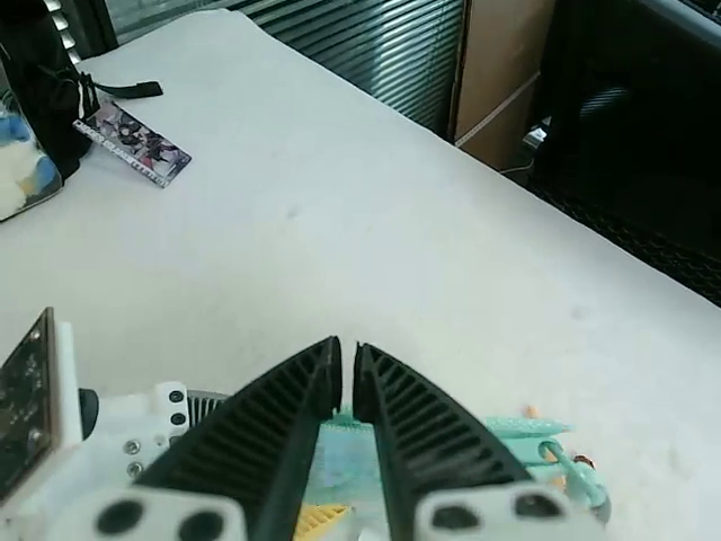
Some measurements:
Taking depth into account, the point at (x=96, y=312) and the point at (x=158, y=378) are 0.084 metres apart.
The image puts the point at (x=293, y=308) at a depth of 0.431 metres.
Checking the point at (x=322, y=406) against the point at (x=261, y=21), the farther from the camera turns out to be the point at (x=261, y=21).
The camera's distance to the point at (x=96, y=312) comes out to 0.414 metres.
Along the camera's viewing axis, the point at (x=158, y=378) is 0.384 metres out.
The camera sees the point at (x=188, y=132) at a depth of 0.558 metres.
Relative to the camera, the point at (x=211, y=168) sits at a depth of 0.527 metres.
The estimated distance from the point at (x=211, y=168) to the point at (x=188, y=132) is 0.065 metres.
